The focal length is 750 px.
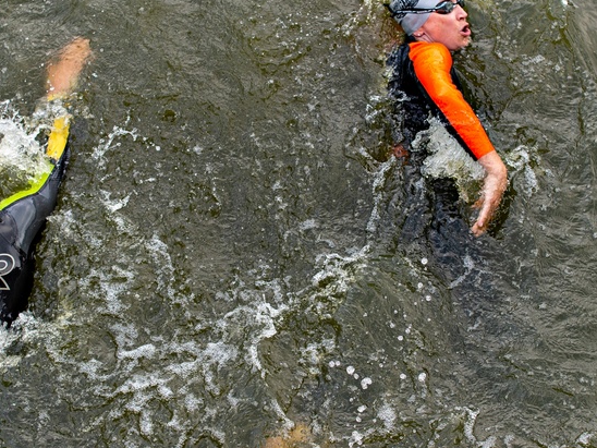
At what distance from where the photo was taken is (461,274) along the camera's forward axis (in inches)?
214

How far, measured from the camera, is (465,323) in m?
5.26

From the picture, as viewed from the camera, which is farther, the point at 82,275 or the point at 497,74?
the point at 497,74

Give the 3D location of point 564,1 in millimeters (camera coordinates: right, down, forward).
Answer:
(2298, -1929, 6698)

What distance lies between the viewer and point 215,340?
5.03 meters

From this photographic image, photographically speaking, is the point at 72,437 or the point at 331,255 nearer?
the point at 72,437

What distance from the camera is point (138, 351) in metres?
4.95

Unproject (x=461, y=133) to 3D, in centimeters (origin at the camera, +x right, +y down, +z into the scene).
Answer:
(109, -61, 517)

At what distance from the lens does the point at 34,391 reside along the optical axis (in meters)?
4.75

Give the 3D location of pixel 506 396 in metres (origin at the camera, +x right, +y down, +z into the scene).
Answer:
(1.32, 1.10, 5.00)

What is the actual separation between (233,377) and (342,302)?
0.94 m

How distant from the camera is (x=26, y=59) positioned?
6147 mm

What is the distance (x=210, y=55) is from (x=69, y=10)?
135cm

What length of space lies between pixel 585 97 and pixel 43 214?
170 inches

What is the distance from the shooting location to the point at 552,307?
5.33 metres

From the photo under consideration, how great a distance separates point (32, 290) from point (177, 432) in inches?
56.8

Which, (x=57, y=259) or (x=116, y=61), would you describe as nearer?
(x=57, y=259)

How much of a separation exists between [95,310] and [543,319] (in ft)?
10.0

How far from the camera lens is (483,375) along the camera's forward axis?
5063 mm

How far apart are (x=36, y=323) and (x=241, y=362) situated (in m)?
1.41

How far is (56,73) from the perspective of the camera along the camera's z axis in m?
6.11
